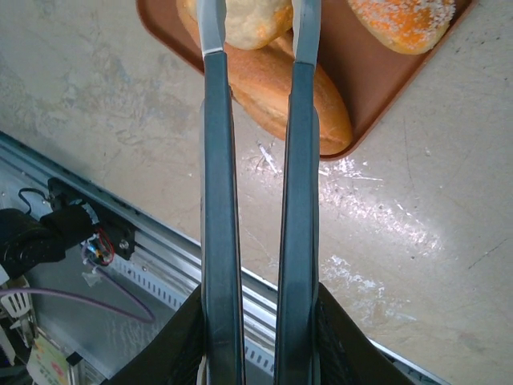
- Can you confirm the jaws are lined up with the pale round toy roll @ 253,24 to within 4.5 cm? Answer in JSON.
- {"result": false}
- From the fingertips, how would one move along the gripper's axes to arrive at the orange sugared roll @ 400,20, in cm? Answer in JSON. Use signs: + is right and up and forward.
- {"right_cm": 8.5, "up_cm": 7.7, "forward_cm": 14.8}
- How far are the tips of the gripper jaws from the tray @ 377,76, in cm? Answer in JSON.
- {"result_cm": 21.4}
